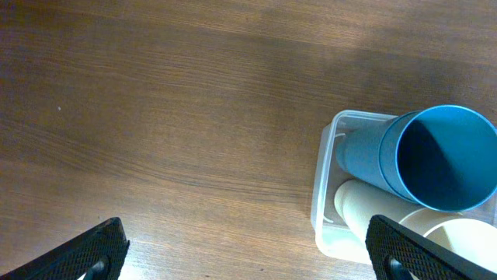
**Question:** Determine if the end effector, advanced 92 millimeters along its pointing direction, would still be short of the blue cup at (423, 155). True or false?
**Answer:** true

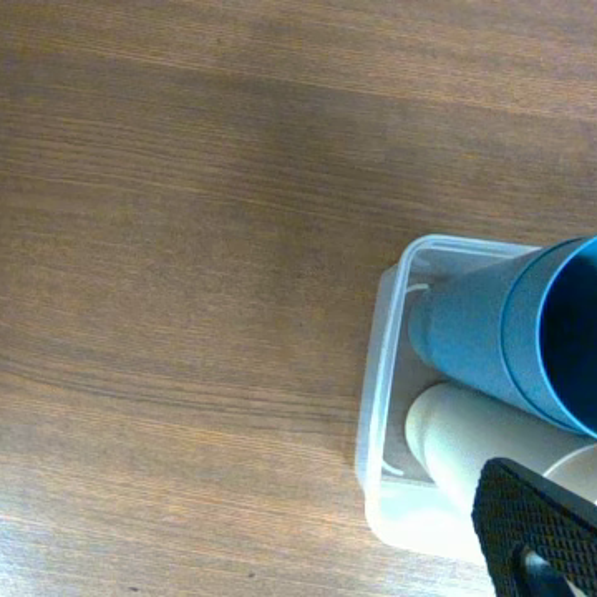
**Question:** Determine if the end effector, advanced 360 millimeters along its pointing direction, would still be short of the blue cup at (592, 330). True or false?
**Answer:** false

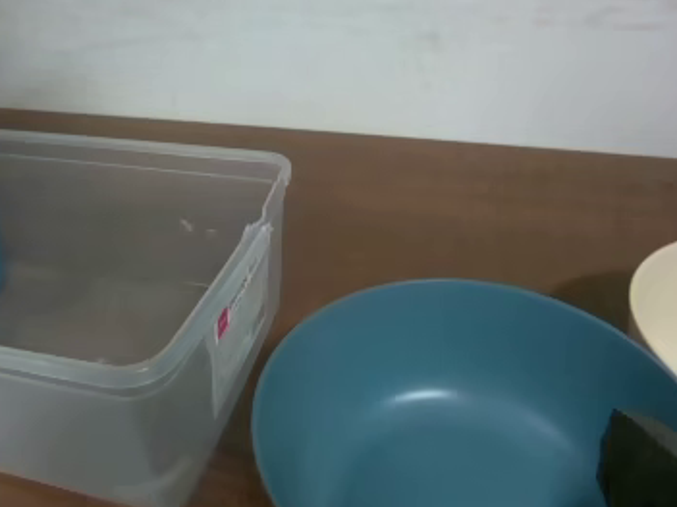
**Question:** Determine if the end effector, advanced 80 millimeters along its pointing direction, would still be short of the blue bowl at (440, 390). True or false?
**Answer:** true

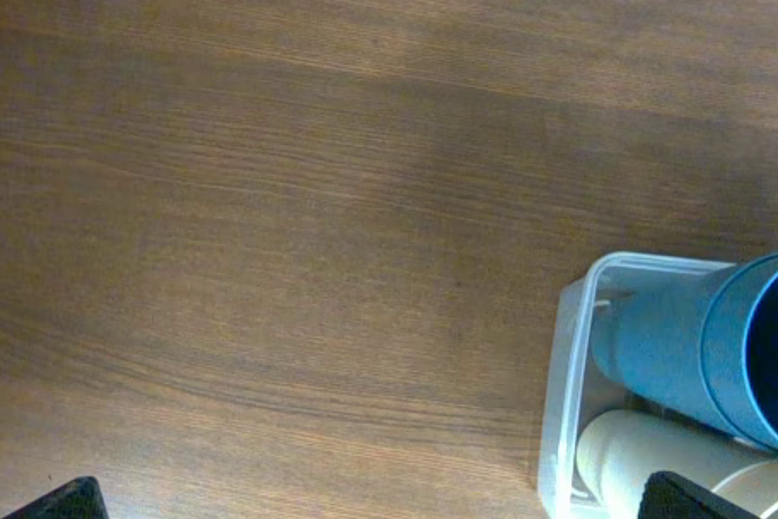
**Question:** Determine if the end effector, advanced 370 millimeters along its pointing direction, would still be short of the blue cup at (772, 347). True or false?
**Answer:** false

